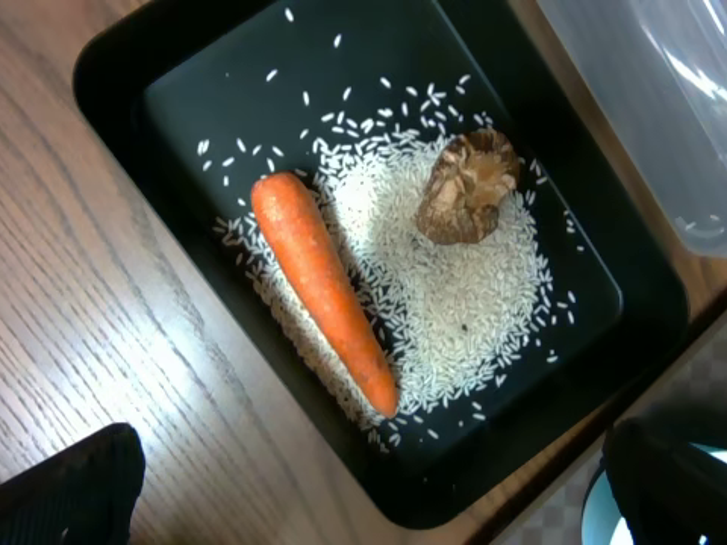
depth from camera for pixel x=670, y=111
223 millimetres
Looking at this photo, would you say pixel x=698, y=73 is nearer to the camera than pixel x=12, y=312? Return a boolean.
True
Pixel x=302, y=121 — depth?
254 millimetres
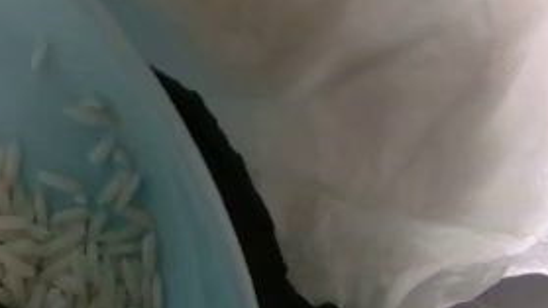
depth from camera for pixel x=140, y=134
84 millimetres
Pixel x=89, y=79 — depth?
84 millimetres
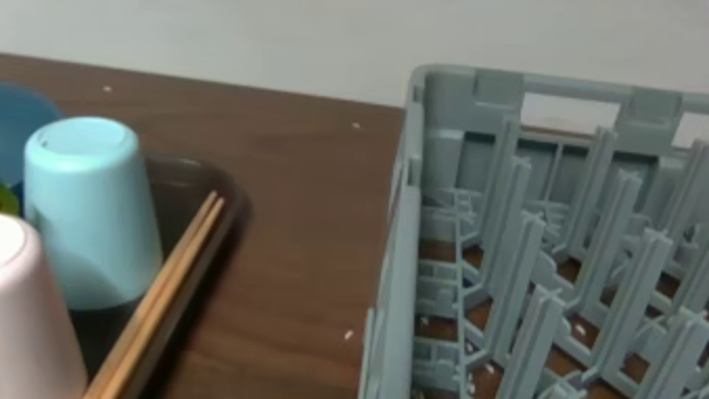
depth from camera for pixel x=93, y=266
335 millimetres
Pixel x=653, y=374 — depth?
295 millimetres
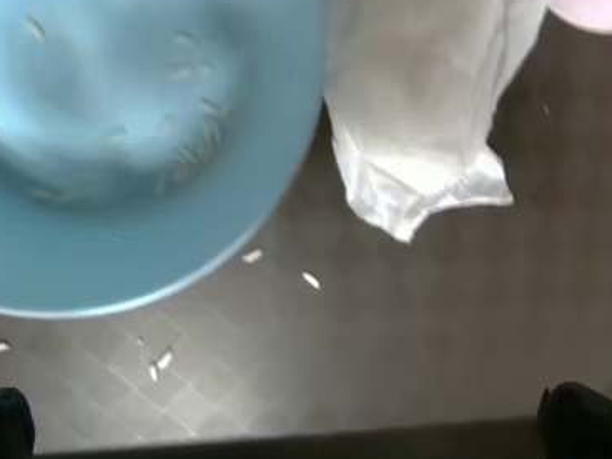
depth from camera for pixel x=22, y=454
91 millimetres
Pixel x=576, y=421 — depth?
88 millimetres
